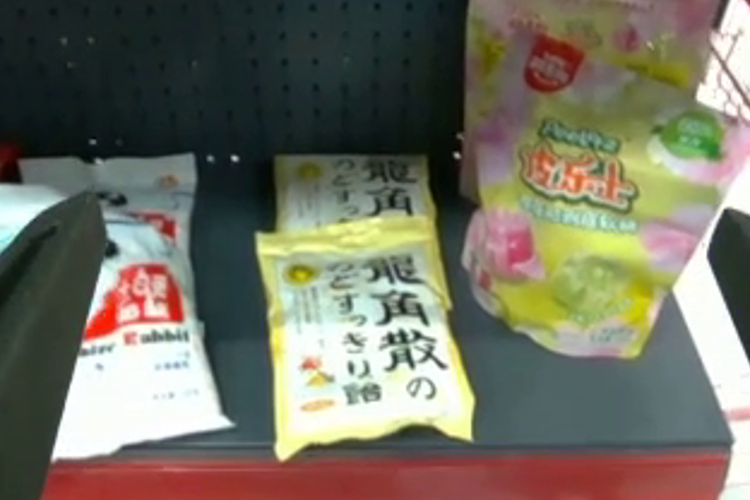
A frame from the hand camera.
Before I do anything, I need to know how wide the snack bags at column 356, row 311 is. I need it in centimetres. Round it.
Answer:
12 cm
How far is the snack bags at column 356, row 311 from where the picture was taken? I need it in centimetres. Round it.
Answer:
54 cm
